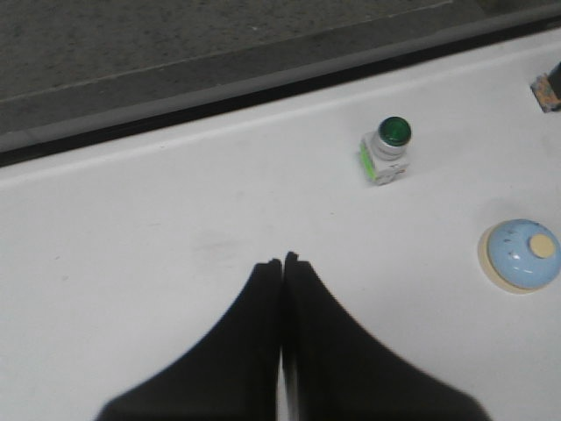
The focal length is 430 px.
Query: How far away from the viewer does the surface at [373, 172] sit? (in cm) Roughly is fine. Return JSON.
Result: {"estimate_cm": 37}
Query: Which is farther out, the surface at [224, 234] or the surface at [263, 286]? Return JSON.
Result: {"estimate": "surface at [224, 234]"}
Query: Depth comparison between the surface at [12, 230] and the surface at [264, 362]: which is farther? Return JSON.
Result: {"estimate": "surface at [12, 230]"}
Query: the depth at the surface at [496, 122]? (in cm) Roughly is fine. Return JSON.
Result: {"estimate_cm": 43}
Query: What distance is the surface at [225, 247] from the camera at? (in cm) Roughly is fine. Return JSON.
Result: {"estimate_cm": 38}
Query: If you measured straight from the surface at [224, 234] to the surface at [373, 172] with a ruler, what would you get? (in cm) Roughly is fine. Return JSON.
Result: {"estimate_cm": 14}
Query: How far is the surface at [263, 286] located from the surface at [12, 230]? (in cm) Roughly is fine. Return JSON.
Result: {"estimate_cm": 35}
